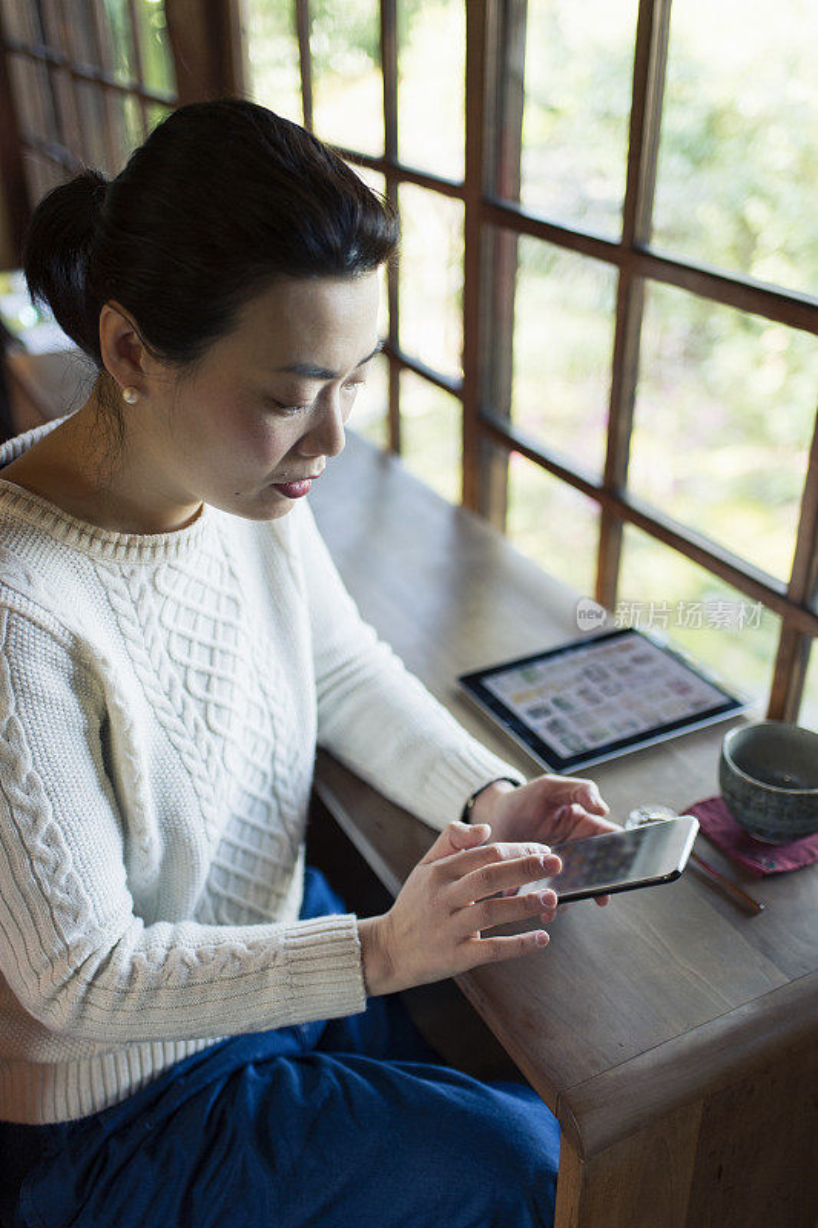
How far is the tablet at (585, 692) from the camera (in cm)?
125.9
